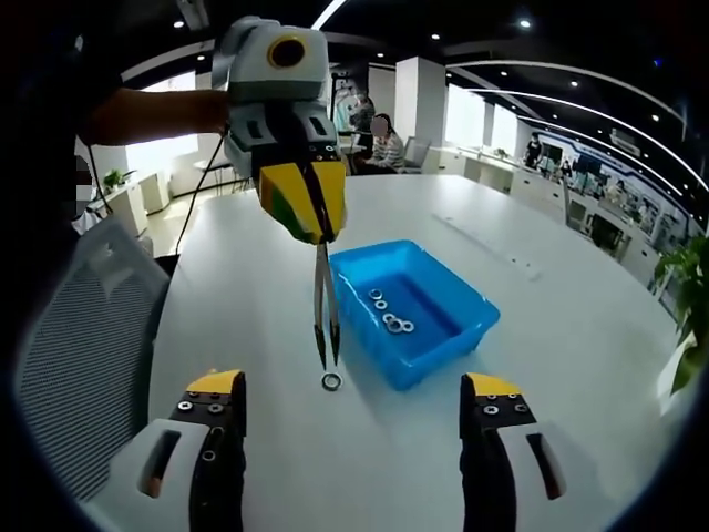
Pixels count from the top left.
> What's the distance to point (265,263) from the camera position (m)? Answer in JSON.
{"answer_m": 0.351}
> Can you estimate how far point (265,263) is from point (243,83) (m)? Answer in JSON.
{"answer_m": 0.276}
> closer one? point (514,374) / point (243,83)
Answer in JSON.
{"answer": "point (243,83)"}
